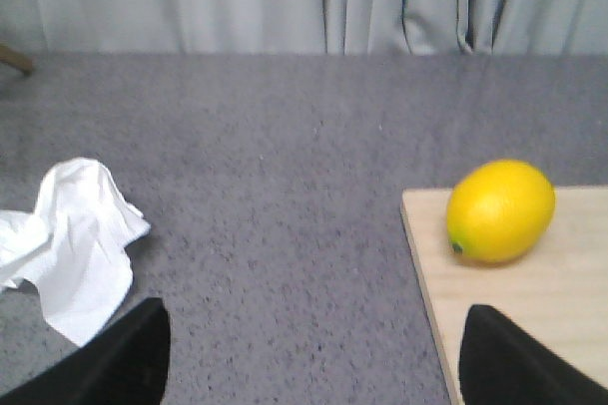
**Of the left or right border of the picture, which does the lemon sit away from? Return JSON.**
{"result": "left"}

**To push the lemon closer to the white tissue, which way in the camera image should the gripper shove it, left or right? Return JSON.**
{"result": "left"}

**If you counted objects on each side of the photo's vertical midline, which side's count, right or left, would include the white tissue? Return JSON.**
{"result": "left"}

